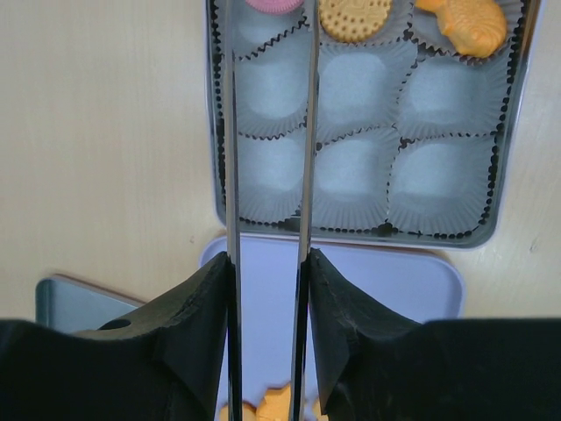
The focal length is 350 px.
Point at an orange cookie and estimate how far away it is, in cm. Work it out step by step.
Position in the image: (351, 21)
Endpoints: (321, 21), (386, 21)
Size in the image = 386 − 321 = 65 px
Physical size ≈ 3.9 cm
Distance = focal length × physical size / size in the image = 350 × 3.9 / 65 = 21.0 cm
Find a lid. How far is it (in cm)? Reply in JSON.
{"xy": [419, 285], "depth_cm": 28.4}
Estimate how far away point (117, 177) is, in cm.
30.5
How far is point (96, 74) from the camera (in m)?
0.280
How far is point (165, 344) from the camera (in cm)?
6.2
